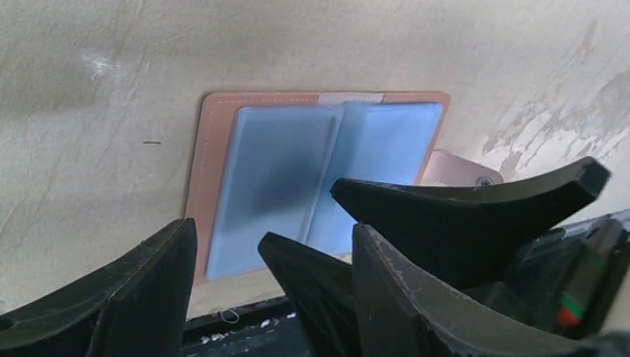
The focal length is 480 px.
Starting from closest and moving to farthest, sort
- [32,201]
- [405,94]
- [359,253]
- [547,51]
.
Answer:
[359,253] < [32,201] < [405,94] < [547,51]

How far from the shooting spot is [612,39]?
1.242 feet

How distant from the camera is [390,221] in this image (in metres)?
0.23

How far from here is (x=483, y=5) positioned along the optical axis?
0.27 m

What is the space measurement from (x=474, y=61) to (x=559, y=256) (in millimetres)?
165

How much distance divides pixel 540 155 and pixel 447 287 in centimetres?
35.9

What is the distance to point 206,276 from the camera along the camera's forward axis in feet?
0.81

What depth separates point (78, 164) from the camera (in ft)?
0.59

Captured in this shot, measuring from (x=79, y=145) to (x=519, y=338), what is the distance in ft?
0.54

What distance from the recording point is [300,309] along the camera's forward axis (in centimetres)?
21.1

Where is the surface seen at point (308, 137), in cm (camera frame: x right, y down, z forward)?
(-0.3, -2.0, 23.4)

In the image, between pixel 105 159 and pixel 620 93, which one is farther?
pixel 620 93

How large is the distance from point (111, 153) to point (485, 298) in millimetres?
143

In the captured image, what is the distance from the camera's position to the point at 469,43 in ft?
0.91

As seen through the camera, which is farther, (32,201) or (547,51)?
(547,51)

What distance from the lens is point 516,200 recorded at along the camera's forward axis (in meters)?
0.18

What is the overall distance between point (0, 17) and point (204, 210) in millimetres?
115

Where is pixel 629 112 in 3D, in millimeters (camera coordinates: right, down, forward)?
(310, -65, 480)

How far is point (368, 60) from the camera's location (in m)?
0.24

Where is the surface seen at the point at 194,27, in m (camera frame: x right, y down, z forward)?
(-0.045, -0.057, 0.178)

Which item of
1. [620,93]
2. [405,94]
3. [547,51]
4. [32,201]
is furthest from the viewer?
[620,93]

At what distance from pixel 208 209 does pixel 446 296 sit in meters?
0.15

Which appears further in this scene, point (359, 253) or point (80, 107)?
point (80, 107)
